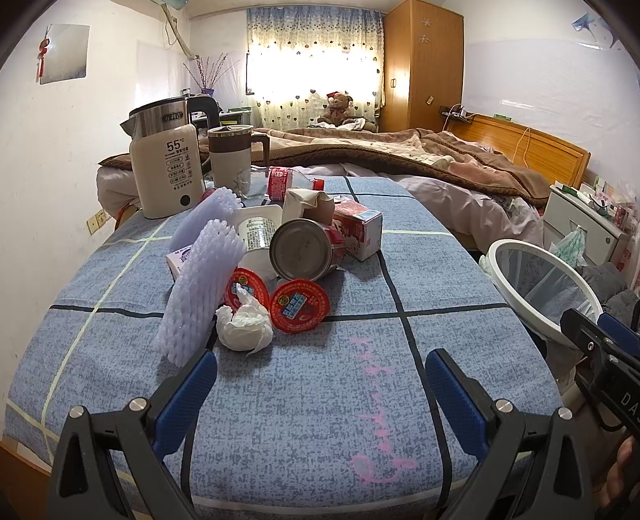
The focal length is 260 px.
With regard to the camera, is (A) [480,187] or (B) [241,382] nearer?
(B) [241,382]

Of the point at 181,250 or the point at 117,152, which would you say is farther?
the point at 117,152

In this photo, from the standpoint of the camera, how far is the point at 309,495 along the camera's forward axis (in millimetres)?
94

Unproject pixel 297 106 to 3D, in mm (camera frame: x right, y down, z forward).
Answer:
(-237, -1665, 2385)

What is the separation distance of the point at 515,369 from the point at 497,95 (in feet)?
7.13

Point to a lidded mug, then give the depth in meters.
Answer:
[233, 158], 0.419 meters

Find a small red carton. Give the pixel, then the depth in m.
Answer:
(358, 231), 0.265 m

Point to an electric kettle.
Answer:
(166,158)

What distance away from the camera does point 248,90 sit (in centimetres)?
222.8

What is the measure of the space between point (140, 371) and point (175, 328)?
0.193ft

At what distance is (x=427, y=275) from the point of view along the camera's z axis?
269 millimetres

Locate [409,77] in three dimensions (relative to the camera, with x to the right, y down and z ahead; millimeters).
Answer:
(759, -1580, 1674)

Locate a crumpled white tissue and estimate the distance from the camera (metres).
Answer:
(243, 326), 0.159 metres

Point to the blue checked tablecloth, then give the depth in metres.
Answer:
(307, 386), 0.155 metres

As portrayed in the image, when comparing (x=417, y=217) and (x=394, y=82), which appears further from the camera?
(x=394, y=82)

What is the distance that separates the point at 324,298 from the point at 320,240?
0.144 feet

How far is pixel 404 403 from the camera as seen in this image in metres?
0.14

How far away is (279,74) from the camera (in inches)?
85.50

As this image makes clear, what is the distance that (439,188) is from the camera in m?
0.71

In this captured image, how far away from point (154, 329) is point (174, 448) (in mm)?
165

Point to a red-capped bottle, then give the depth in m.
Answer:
[288, 181], 0.409 m

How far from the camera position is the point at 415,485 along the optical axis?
0.10 metres

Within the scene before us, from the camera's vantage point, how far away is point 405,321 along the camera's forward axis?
208mm
